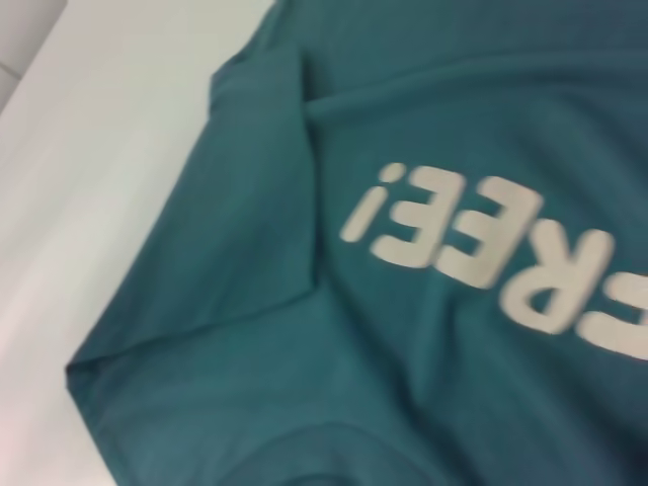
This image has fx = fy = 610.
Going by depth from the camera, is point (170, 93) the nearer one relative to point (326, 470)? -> no
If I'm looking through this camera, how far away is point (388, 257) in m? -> 0.317 meters
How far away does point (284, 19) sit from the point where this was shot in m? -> 0.447 meters
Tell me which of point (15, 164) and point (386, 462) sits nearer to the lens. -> point (386, 462)
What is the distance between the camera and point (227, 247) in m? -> 0.384 meters
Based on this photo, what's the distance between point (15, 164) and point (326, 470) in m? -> 0.472 meters
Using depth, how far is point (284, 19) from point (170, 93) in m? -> 0.114 meters
